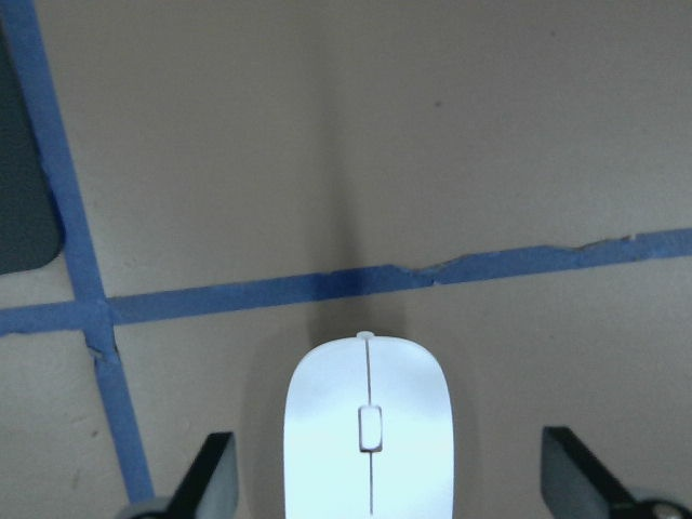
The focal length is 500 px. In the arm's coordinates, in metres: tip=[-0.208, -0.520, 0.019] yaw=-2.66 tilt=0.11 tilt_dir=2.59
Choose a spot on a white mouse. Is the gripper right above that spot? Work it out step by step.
White mouse: at (369, 431)
Where the gripper would land: (383, 433)
Gap right in the image ≈ -0.004 m
Gap up in the image ≈ 0.000 m
Image right, in the arm's axes = (cos(yaw), sin(yaw)) = (cos(-2.66), sin(-2.66)) = (-0.886, -0.463)
Image up, in the arm's axes = (-sin(yaw), cos(yaw)) = (0.463, -0.886)
Move = gap right × image right + gap up × image up = -0.004 × (-0.886, -0.463) + 0.000 × (0.463, -0.886) = (0.004, 0.002) m
New position = tip + move = (-0.208, -0.520) + (0.004, 0.002) = (-0.204, -0.518) m
Length of the move = √(0.004² + 0.002²) = 0.004 m
Lined up (within 0.02 m)? 0.004 < 0.02, so yes
